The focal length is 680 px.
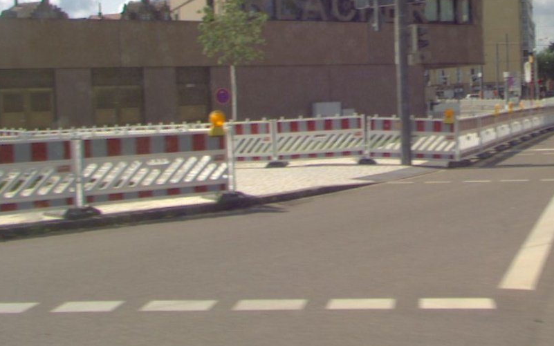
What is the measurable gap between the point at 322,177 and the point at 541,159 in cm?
581

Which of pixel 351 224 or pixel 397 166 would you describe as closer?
pixel 351 224

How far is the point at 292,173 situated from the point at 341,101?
15.6m

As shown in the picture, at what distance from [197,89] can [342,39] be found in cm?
659

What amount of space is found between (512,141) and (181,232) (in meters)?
15.0

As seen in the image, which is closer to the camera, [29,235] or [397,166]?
[29,235]

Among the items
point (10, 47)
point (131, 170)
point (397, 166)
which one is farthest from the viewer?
point (10, 47)

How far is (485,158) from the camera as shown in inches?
648

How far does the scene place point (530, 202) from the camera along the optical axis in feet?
29.4

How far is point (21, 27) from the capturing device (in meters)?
24.4

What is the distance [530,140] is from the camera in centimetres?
2208

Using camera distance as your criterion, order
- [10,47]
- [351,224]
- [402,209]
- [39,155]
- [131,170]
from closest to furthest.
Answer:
[351,224] → [402,209] → [39,155] → [131,170] → [10,47]

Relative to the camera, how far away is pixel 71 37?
82.2 ft

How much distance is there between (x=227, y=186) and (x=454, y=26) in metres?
23.3

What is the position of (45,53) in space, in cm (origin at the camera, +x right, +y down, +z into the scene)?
(-797, -408, 2485)

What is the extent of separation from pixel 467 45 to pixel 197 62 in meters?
13.1

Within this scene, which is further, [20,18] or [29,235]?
[20,18]

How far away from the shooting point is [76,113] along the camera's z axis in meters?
25.4

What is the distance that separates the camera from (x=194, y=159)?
12258 millimetres

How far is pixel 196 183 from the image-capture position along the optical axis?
1047 cm

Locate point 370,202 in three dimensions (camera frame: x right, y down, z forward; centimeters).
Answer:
(139, 42, 1003)

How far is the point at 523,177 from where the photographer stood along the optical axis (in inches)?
464

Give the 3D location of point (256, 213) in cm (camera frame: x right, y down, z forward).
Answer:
(-25, 53, 963)
